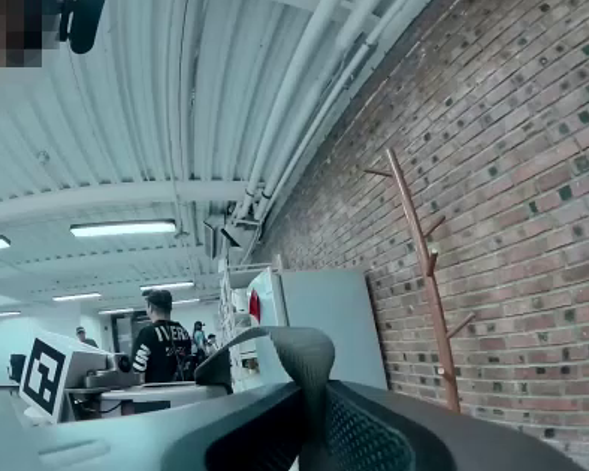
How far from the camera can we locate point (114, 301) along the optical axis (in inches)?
167.38

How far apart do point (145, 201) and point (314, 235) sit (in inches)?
75.28

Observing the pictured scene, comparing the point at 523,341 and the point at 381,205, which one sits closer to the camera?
the point at 523,341

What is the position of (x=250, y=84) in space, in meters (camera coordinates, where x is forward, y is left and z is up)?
(1.591, 0.343, 1.139)

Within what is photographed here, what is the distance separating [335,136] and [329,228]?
0.66 m

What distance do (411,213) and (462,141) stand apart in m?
0.46

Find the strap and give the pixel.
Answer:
(299,359)

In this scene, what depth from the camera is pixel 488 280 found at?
619 mm

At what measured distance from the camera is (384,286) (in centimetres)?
111.6

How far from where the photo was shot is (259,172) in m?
1.94

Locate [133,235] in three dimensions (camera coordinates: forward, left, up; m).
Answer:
(3.307, 2.582, 0.082)

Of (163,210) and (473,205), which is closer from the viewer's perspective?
(473,205)

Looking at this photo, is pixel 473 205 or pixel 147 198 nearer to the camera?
pixel 473 205

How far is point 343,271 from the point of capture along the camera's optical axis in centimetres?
113.9

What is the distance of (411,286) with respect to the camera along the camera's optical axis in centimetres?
94.8

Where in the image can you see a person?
(162, 343)

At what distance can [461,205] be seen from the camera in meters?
0.74

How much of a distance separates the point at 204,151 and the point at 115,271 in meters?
3.50

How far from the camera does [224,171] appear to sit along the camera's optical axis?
97.45 inches
